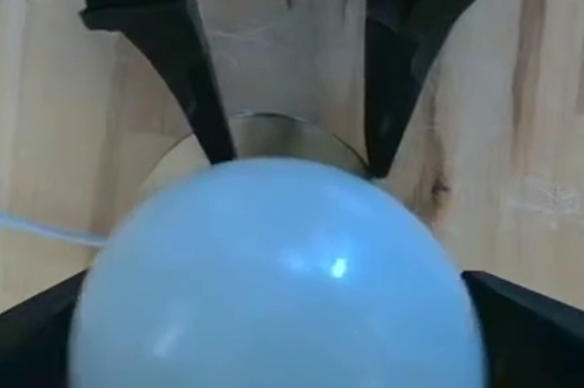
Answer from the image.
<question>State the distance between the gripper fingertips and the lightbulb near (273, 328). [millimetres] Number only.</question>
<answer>38</answer>
